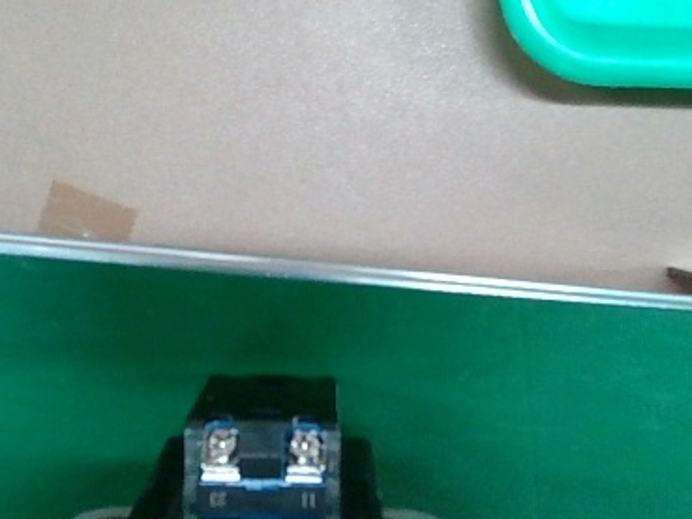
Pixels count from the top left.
Of the pair point 104,23 and point 242,388, the one farther out is point 104,23.
The depth of the button located at 259,489 is twelve centimetres.
In camera coordinates, point 21,240 has a depth of twenty-two centimetres.
Going straight from the button located at 259,489 to point 104,23 covers sixteen centimetres.
From where the picture was taken, point 117,165 is about twenty-three centimetres away.
Point 72,345 appears at a camera distance of sixteen centimetres.
The 3D distance between point 407,225 and point 21,240 comes to twelve centimetres.
The camera's distance to point 407,225 comes out to twenty-three centimetres.
